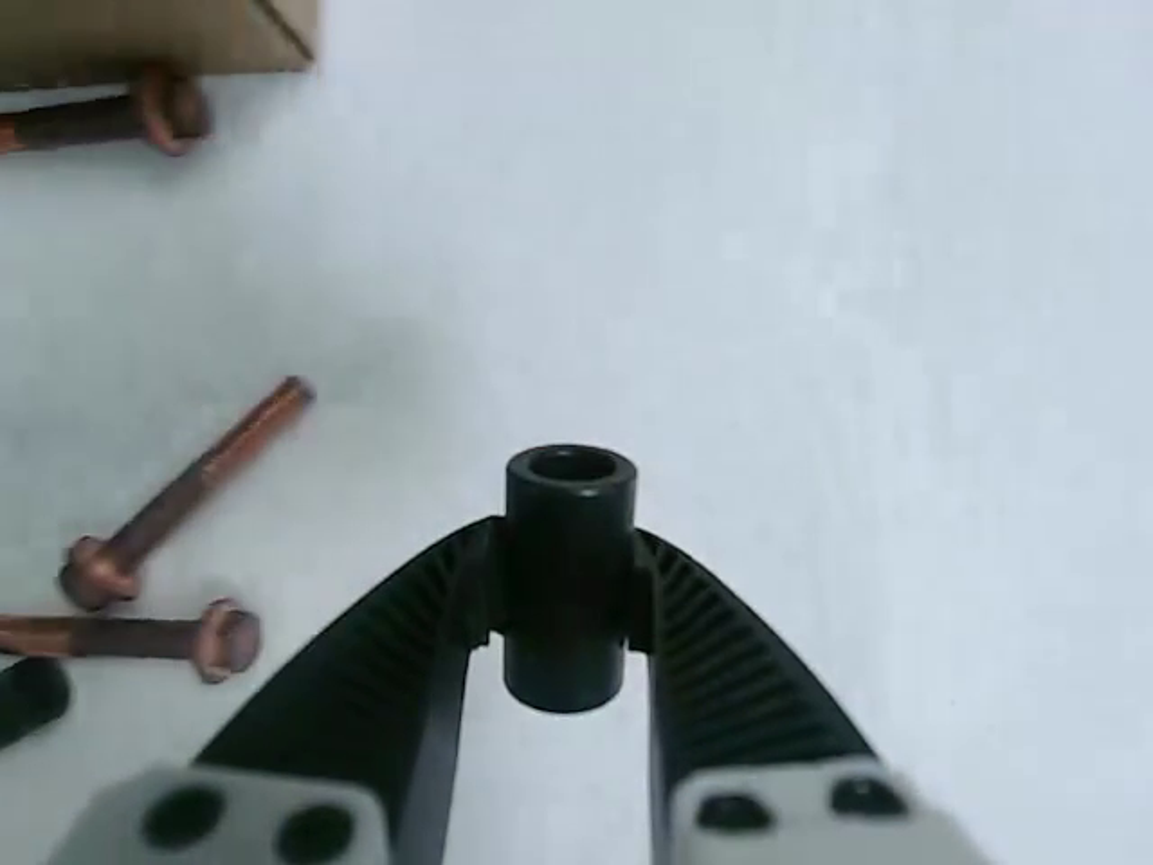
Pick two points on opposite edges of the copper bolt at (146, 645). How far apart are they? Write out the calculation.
True size ≈ 6.0 cm
Opposite edges: (33, 655), (260, 637)
Size in the image = √((260 − 33)² + (655 − 637)²) = 228 px
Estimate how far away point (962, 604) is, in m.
0.199
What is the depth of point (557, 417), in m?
0.202
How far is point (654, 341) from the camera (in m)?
0.199
